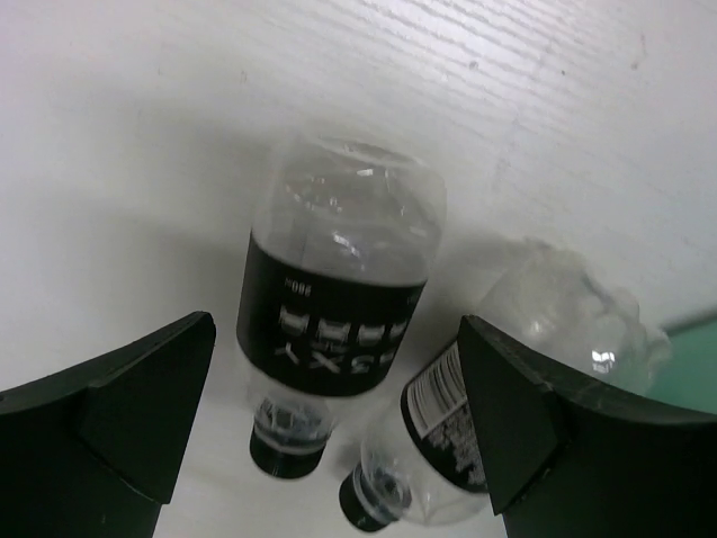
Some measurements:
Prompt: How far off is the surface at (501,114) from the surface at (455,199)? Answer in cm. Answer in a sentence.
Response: The surface at (501,114) lies at a distance from the surface at (455,199) of about 3.5 cm.

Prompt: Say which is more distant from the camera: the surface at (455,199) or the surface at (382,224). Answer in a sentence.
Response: For the surface at (455,199) versus the surface at (382,224), the deeper object is the surface at (455,199).

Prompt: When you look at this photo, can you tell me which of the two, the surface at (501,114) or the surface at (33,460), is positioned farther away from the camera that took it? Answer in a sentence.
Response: Of the surface at (501,114) and the surface at (33,460), the camera is farther from the surface at (501,114).

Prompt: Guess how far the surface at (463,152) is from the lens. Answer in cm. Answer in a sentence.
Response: The camera is separated from the surface at (463,152) by 16.9 cm.

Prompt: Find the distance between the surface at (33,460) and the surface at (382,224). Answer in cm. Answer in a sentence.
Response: The vector from the surface at (33,460) to the surface at (382,224) has a length of 9.4 cm.

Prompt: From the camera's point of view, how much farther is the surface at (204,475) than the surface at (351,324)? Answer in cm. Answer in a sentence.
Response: The front-to-back separation from the surface at (351,324) back to the surface at (204,475) is 10.4 cm.

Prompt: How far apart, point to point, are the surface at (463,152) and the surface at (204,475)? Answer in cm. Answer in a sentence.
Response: From the surface at (463,152) to the surface at (204,475) it is 21.2 cm.

